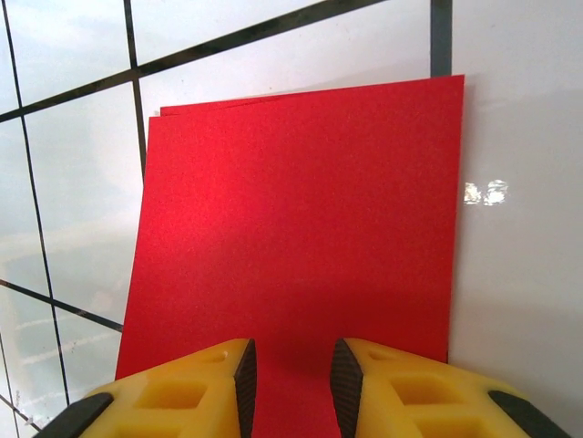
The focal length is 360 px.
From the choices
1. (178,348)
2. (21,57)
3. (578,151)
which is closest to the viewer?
(578,151)

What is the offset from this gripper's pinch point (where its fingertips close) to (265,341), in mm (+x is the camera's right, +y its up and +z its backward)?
(-9, 0, -10)

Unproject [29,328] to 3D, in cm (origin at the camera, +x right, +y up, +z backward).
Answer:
(-16.3, -6.6, -22.2)

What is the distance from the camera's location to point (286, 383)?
0.102m

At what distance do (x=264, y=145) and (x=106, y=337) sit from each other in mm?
129

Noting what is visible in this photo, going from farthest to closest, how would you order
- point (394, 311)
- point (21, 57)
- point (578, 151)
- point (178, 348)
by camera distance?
1. point (21, 57)
2. point (178, 348)
3. point (394, 311)
4. point (578, 151)

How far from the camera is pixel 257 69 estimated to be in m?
0.094

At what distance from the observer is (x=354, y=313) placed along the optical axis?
87mm

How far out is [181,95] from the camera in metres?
0.111

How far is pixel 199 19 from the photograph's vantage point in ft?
0.336

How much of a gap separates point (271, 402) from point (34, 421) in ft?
0.768

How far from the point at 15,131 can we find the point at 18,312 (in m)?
0.116

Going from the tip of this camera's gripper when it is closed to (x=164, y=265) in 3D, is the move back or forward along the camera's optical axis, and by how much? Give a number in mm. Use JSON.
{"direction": "forward", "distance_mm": 28}

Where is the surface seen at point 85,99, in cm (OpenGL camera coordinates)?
(-8.3, 5.0, -14.3)

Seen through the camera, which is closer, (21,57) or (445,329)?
(445,329)

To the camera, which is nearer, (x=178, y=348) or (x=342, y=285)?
(x=342, y=285)

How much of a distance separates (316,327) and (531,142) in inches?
2.46

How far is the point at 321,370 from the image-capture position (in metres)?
0.096

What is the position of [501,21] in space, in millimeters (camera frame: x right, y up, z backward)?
(37, 35, -62)

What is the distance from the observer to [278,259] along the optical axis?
96 mm

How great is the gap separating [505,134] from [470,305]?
3.4 cm

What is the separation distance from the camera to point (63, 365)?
20.0 centimetres

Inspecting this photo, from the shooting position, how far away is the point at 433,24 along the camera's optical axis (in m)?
0.069

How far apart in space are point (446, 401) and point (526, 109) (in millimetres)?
54

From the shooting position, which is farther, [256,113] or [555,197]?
[256,113]

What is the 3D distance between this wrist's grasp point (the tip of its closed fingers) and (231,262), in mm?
32

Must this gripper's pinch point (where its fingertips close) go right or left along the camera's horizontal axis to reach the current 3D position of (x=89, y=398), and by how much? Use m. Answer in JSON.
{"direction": "left", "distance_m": 0.038}
